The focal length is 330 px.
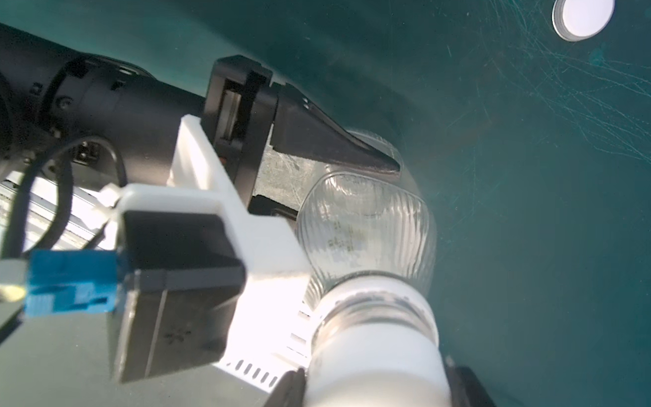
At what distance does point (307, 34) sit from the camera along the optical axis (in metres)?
0.276

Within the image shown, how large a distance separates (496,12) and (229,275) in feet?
0.907

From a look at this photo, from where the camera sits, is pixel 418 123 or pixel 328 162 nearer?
pixel 328 162

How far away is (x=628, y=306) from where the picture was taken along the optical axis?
0.314 meters

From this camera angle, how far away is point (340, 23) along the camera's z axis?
0.269 meters

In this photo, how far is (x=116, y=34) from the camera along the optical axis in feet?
0.985

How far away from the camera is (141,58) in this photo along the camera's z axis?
0.997 feet

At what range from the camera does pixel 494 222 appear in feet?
0.999

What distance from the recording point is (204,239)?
0.299ft

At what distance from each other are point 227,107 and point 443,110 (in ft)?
0.641

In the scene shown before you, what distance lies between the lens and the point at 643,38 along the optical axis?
0.236 m

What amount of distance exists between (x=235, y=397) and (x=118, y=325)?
400 mm

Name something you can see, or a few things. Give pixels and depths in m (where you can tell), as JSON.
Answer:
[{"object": "green mat", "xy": [610, 232], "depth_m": 0.291}, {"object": "slim round clear plastic bottle", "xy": [369, 232]}]

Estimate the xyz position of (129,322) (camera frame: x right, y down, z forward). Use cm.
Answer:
(-4.2, 2.4, 8.0)

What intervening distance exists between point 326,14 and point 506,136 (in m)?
0.180

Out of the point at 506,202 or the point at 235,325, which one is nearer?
the point at 235,325

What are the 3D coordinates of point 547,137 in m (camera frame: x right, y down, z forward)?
(0.197, -0.055, 0.272)
